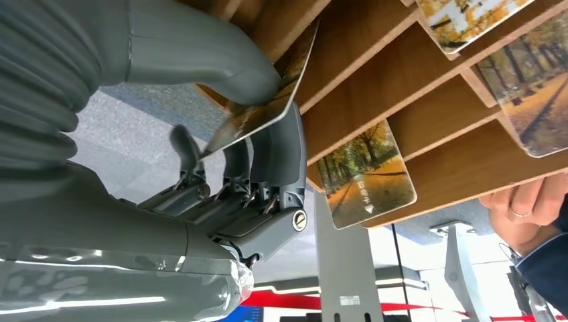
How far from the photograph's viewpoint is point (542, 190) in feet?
1.08

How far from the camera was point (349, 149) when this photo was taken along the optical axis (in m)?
0.16

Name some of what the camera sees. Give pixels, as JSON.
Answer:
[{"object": "holder", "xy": [375, 94]}]

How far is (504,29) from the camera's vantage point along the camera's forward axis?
87 mm

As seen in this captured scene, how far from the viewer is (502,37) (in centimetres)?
8.7

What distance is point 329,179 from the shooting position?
171 mm

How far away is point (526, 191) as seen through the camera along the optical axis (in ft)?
1.08
